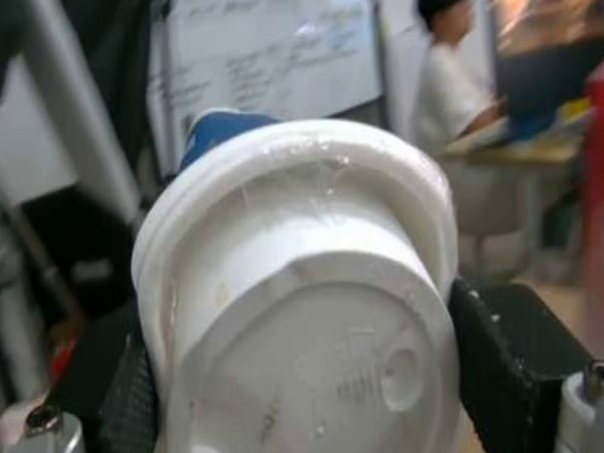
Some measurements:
> the depth at the surface at (188, 65) (m)?
2.23 meters
> Please tell me the depth of the surface at (502, 32) as seen from the camera. (in m)
1.33 meters
> Depth estimate for the surface at (8, 208), please. (in m)
1.99 meters
> What's the depth of the surface at (69, 66) in this frame (m)?
0.85 meters
> Between the surface at (69, 66) and the surface at (188, 65), how far is it (m)?
1.43 meters
> What's the depth to the surface at (43, 178) (m)?
2.26 meters
> Where along the depth axis is the surface at (429, 10), counting from the camera (m)?
2.15 meters
> Give me the direct distance from the surface at (429, 10) to the surface at (8, 208). (in m)
2.01 meters
